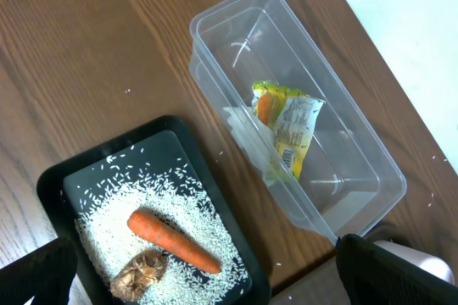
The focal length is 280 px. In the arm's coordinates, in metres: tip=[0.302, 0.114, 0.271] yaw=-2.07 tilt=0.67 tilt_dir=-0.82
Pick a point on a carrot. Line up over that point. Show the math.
Carrot: at (146, 224)
Spot straight below the gripper: (153, 213)
Gap right in the picture ≈ -0.010 m
Gap up in the picture ≈ -0.012 m
Picture right, in the arm's axes = (cos(yaw), sin(yaw)) = (cos(-2.07), sin(-2.07)) = (-0.479, -0.878)
Picture up, in the arm's axes = (-sin(yaw), cos(yaw)) = (0.878, -0.479)
Move = gap right × picture right + gap up × picture up = -0.010 × (-0.479, -0.878) + (-0.012) × (0.878, -0.479) = (-0.006, 0.015) m
Target = tip + move = (0.302, 0.114) + (-0.006, 0.015) = (0.296, 0.129) m
Distance to move = √((-0.006)² + 0.015²) = 0.016 m
Lined up to begin with (within 0.02 m)? 0.016 < 0.02, so yes
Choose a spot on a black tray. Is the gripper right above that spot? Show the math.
Black tray: at (58, 204)
Spot straight below the gripper: (153, 213)
Gap right in the picture ≈ -0.116 m
Gap up in the picture ≈ 0.010 m
Picture right, in the arm's axes = (cos(yaw), sin(yaw)) = (cos(-2.07), sin(-2.07)) = (-0.479, -0.878)
Picture up, in the arm's axes = (-sin(yaw), cos(yaw)) = (0.878, -0.479)
Move = gap right × picture right + gap up × picture up = -0.116 × (-0.479, -0.878) + 0.010 × (0.878, -0.479) = (0.064, 0.097) m
Target = tip + move = (0.302, 0.114) + (0.064, 0.097) = (0.366, 0.211) m
Distance to move = √(0.064² + 0.097²) = 0.116 m
Lined up (within 0.02 m)? 0.116 ≥ 0.02, so no
